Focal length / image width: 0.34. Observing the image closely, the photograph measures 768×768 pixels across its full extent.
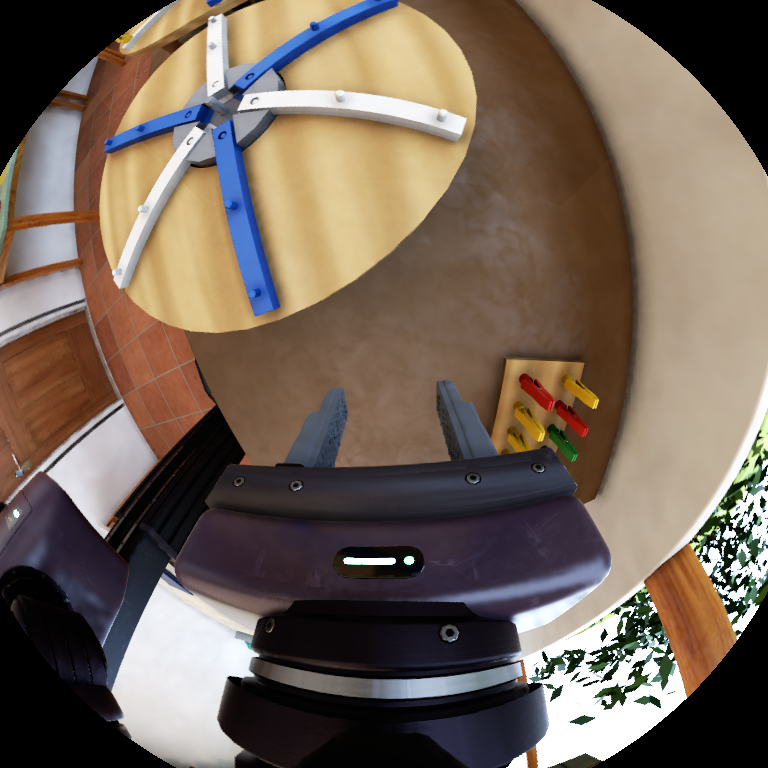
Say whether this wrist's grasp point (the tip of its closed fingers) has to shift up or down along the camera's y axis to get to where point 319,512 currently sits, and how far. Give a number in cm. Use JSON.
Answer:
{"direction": "down", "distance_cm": 2.4}

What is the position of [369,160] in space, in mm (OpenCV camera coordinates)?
(-9, -142, 125)

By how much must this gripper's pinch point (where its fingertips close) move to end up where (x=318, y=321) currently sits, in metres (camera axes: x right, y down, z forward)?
(-0.080, -0.081, 0.129)

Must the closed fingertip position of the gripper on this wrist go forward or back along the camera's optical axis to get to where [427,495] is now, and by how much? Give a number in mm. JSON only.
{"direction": "back", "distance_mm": 100}

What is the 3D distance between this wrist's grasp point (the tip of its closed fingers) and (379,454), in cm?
22.8

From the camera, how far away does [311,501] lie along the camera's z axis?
6.4cm

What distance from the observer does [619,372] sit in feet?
0.995

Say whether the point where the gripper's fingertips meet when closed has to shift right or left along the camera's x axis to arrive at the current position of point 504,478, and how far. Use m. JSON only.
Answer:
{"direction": "right", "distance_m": 0.029}

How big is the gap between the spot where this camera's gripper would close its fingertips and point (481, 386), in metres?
0.199

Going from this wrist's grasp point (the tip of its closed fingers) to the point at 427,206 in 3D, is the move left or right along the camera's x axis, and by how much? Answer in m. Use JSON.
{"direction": "right", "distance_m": 0.023}

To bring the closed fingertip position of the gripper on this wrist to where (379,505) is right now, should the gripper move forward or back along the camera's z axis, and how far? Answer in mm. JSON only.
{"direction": "back", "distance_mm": 102}

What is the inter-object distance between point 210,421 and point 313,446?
75.1 cm

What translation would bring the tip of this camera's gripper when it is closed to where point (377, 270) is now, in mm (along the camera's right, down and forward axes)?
(-11, -132, 104)

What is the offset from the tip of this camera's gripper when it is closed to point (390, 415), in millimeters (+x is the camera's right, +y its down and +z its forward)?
(4, 32, 179)

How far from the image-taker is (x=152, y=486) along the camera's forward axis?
0.404 metres

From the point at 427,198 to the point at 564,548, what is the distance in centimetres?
18.1

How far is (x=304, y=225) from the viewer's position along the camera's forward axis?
14.5 centimetres

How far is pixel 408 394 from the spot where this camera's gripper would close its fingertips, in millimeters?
168

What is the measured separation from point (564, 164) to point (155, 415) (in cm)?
216.6

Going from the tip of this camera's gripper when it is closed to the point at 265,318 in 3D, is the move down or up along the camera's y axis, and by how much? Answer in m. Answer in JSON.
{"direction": "up", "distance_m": 0.056}
